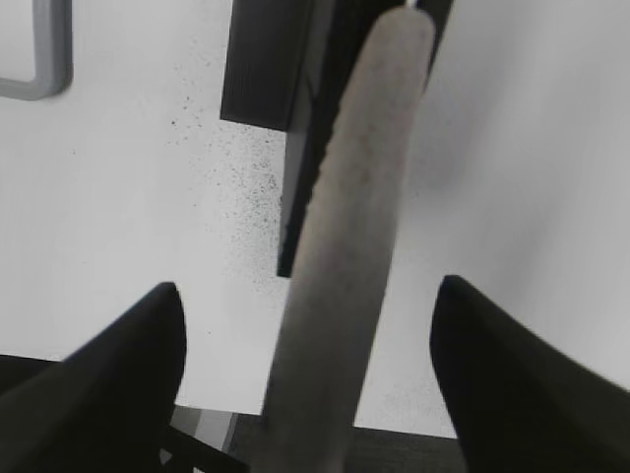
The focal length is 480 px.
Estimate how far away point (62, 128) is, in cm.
21.2
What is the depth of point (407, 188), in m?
0.23
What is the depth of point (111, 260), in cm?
24.5
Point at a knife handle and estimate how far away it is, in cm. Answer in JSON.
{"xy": [353, 236], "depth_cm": 8.3}
